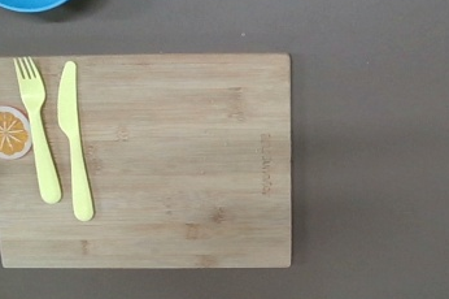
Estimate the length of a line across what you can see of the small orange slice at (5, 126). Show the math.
Real size ≈ 5.5 cm
Endpoints: (5, 107), (5, 157)
Size in the image = 157 - 107 = 50 px
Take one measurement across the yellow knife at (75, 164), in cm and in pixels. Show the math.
Real size ≈ 16.6 cm
Endpoints: (64, 67), (82, 219)
Size in the image = sqrt((82 - 64)^2 + (219 - 67)^2) = 153 px
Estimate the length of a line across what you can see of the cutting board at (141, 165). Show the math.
Real size ≈ 23.6 cm
Endpoints: (141, 55), (141, 267)
Size in the image = 267 - 55 = 212 px
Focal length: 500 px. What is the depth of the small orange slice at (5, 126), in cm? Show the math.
Distance from the camera = focal length * real size / size in the image = 500 * 5.5 / 50 = 55.0 cm
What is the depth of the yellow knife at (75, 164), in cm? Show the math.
Distance from the camera = focal length * real size / size in the image = 500 * 16.6 / 153 = 54.2 cm
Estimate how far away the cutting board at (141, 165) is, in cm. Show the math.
Distance from the camera = focal length * real size / size in the image = 500 * 23.6 / 212 = 55.7 cm
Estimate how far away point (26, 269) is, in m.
0.581
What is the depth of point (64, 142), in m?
0.535
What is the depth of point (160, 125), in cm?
53.3
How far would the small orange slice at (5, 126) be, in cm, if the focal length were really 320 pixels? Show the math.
Distance from the camera = focal length * real size / size in the image = 320 * 5.5 / 50 = 35.2 cm
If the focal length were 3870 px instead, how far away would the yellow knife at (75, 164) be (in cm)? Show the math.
Distance from the camera = focal length * real size / size in the image = 3870 * 16.6 / 153 = 419.9 cm
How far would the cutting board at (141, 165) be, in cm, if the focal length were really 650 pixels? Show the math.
Distance from the camera = focal length * real size / size in the image = 650 * 23.6 / 212 = 72.4 cm
